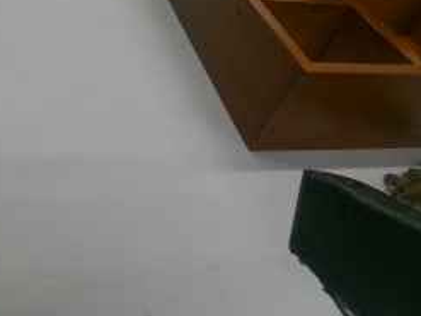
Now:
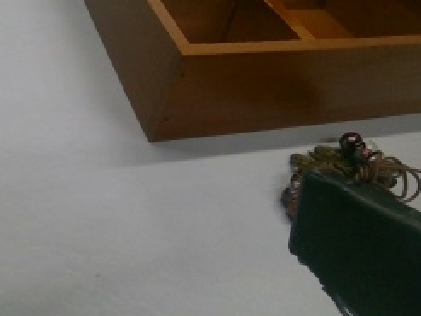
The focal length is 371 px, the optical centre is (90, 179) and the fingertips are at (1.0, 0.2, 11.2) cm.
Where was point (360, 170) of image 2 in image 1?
out of view
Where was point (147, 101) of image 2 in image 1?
[252, 112]
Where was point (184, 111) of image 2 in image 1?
[290, 124]
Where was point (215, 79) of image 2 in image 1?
[327, 96]
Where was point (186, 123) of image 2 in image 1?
[288, 136]
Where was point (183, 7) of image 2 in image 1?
[289, 27]
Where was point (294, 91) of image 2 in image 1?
[397, 113]
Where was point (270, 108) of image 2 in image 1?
[369, 128]
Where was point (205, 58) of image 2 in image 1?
[323, 76]
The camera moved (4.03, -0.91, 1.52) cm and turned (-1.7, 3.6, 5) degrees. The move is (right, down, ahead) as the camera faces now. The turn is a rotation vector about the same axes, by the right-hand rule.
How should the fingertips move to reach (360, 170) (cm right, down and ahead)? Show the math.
Same point in image 1: out of view, so can't triangulate
Depth by eye: about 15.8 cm
Right of the camera = (x - centre x) * depth / focal length = (360 - 90) * 15.8 / 371 = 11.5 cm
Down from the camera = (y - centre y) * depth / focal length = (170 - 179) * 15.8 / 371 = -0.4 cm
From the fingertips = (right, down, depth) - fingertips = (11.5, -0.4, 15.8) - (1.0, 0.2, 11.2) = (10.5, -0.6, 4.6) cm
If I closed now, would that point be between the fingertips? no
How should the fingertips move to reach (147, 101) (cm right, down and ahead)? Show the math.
Same point in image 1: (252, 112)
Lens distortion: small
With the camera's turn undone = (252, 112) rotated by (1.7, -3.6, -5) degrees = (219, 90)
Shift in x = 219 - 147 = 72 px
Pixels from centre = 219 - 90 = 129 px
Depth = (focal length * move right - pixels from centre * move ahead) / shift = (371 * 4.03 - 129 * 1.52) / 72 = (1495.13 - 196.08) / 72 = 1299.05 / 72 = 18.0 cm
Right of the camera = (x - centre x) * depth / focal length = (147 - 90) * 18.0 / 371 = 2.8 cm
Down from the camera = (y - centre y) * depth / focal length = (101 - 179) * 18.0 / 371 = -3.8 cm
From the fingertips = (right, down, depth) - fingertips = (2.8, -3.8, 18.0) - (1.0, 0.2, 11.2) = (1.8, -4.0, 6.8) cm
If I closed now, would that point be between the fingertips? no
